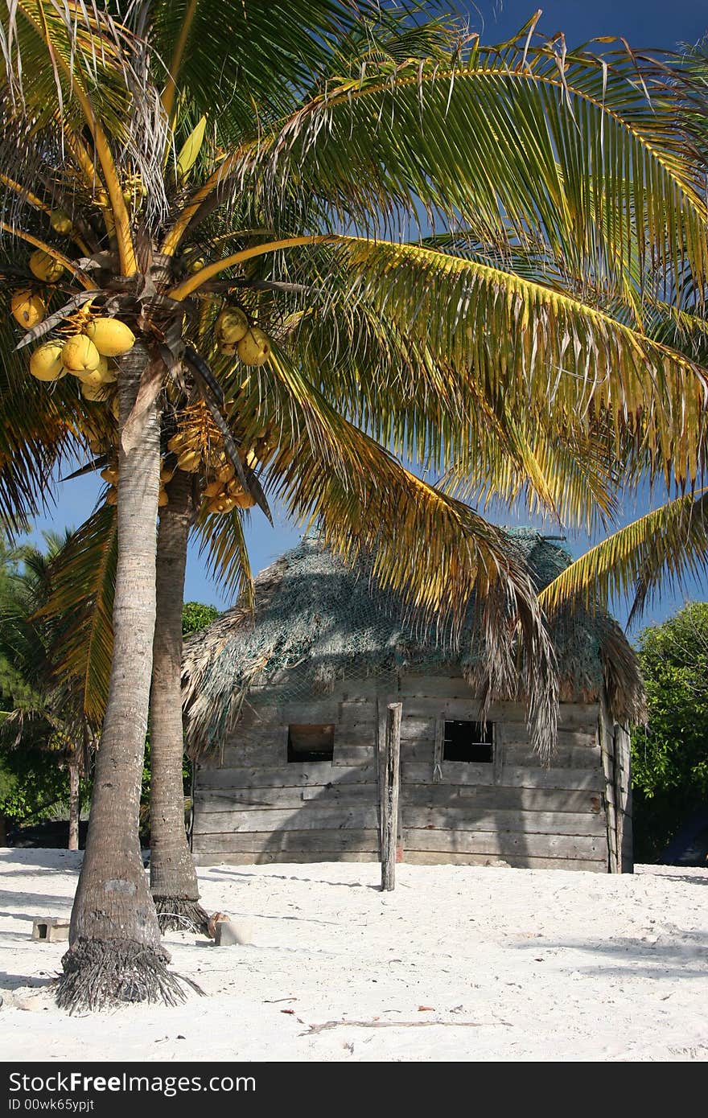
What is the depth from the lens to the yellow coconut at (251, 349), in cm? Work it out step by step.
Opposite edges: (253, 326), (253, 367)
True size across the line of sight ≈ 22.8 cm
Size in the image = 367 - 326 = 41 px
Focal length ≈ 1010 px
Depth = focal length · true size / size in the image = 1010 · 22.8 / 41 = 561.7 cm
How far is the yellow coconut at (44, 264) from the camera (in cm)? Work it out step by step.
Opposite edges: (31, 255), (61, 277)
True size across the line of sight ≈ 20.5 cm
Size in the image = √((61 - 31)² + (277 - 255)²) = 37 px
Depth = focal length · true size / size in the image = 1010 · 20.5 / 37 = 559.6 cm
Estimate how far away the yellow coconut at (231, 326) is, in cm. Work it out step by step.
Opposite edges: (231, 306), (231, 346)
True size across the line of sight ≈ 22.0 cm
Size in the image = 346 - 306 = 40 px
Depth = focal length · true size / size in the image = 1010 · 22.0 / 40 = 555.5 cm
